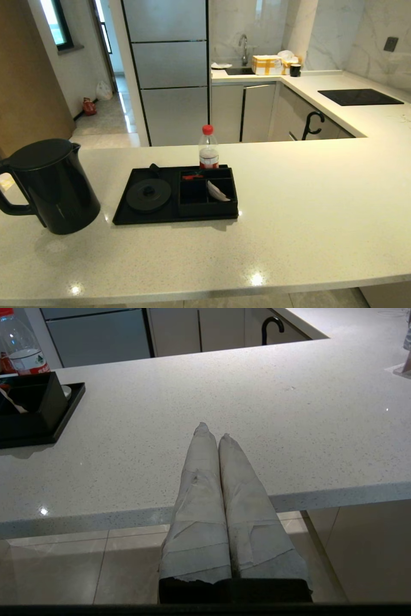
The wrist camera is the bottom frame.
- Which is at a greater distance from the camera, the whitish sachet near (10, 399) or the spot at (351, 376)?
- the spot at (351, 376)
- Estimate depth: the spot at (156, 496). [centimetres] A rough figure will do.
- approximately 39 centimeters
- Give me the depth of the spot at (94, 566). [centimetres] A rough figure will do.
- approximately 124 centimeters
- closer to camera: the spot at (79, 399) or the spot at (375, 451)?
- the spot at (375, 451)
